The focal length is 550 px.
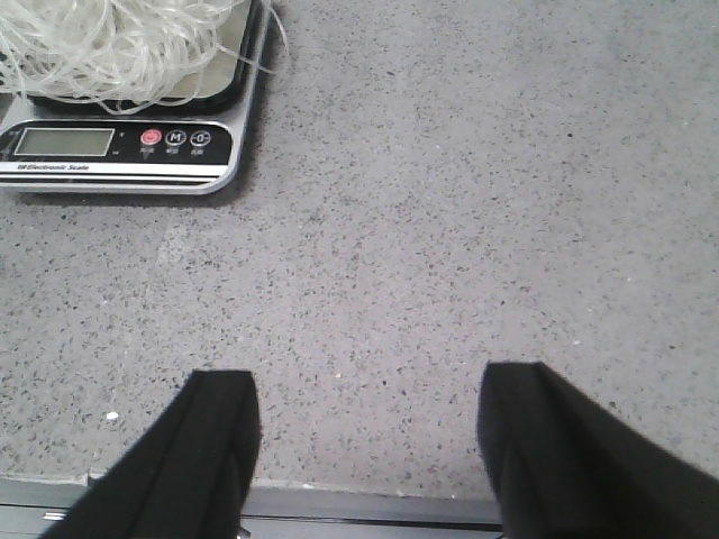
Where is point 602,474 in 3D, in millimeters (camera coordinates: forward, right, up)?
(76, 34, -30)

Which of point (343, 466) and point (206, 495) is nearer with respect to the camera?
point (206, 495)

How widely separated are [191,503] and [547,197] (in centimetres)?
29.0

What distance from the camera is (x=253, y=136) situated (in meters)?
0.355

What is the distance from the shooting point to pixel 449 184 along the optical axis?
32.9cm

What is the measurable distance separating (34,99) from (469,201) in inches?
10.39

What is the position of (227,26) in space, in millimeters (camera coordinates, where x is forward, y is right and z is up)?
(359, -83, 148)

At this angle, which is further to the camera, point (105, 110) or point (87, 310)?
point (105, 110)

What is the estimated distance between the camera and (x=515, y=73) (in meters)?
0.381

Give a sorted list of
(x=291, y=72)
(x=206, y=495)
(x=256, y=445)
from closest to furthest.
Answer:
(x=206, y=495), (x=256, y=445), (x=291, y=72)

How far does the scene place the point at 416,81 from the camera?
1.245 ft

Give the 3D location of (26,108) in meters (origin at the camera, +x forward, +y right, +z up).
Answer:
(0.341, -0.202, 0.091)

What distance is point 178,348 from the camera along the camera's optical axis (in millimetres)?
276

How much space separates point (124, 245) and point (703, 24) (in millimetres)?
427

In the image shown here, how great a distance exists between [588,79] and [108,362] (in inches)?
13.49

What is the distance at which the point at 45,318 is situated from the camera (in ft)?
0.944

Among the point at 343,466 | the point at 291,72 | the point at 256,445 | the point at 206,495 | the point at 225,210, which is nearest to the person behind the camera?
the point at 206,495

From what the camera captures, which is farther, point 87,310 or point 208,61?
point 208,61

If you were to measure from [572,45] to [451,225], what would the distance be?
7.29 inches

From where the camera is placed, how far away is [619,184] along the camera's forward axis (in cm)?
32.5

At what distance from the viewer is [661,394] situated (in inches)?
10.12

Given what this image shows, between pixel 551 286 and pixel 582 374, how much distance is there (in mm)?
48

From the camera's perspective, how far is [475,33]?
0.406m
